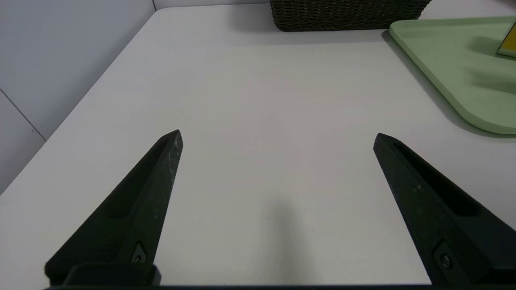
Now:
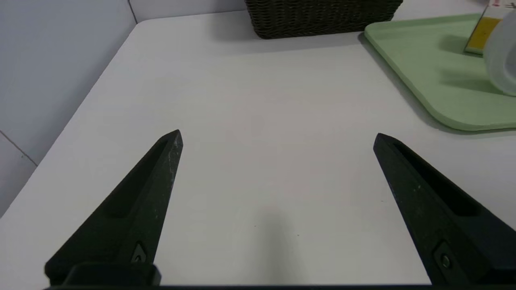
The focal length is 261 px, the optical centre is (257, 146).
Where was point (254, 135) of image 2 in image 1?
[269, 125]
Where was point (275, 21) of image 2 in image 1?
[297, 13]
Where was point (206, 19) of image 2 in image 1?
[226, 10]
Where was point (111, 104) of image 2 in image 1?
[124, 86]
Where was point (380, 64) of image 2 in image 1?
[405, 62]
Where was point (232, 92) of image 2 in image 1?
[249, 82]
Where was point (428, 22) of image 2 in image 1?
[458, 22]
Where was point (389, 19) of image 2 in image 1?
[416, 17]
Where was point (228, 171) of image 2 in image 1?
[240, 160]
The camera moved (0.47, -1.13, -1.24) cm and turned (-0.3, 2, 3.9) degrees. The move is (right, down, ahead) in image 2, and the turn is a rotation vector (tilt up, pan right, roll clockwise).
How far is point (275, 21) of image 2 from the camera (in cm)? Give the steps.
In image 1: (297, 13)
Lens distortion: small
Corrected for the turn = (297, 13) rotated by (0.3, -2, -3.9) degrees = (279, 10)
Disparity in y = 10 - 21 = -11 px
Pixels from centre = 10 - 146 = -136 px
Depth = (focal length * move down - pixels from centre * move ahead) / disparity = (261 * (-1.13) - (-136) * (-1.24)) / (-11) = (-294.93 - 168.64) / (-11) = -463.57 / (-11) = 42.1 cm
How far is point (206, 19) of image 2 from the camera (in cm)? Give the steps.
In image 1: (226, 10)
Lens distortion: small
Corrected for the turn = (226, 10) rotated by (0.3, -2, -3.9) degrees = (207, 10)
Disparity in y = 10 - 19 = -9 px, too small to triangulate
Estimated depth: about 53.7 cm
